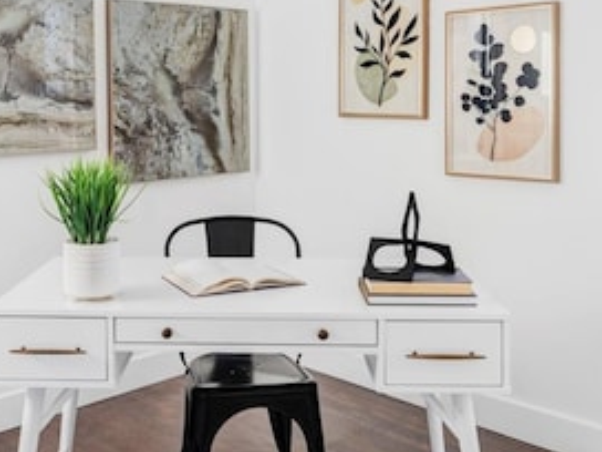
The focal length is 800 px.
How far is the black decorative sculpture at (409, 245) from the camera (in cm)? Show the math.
Endpoints: (361, 268), (457, 268)
True span ≈ 26.5 cm
Apparent span = 457 - 361 = 96 px
Distance = focal length · true span / apparent span = 800 · 26.5 / 96 = 220.8 cm
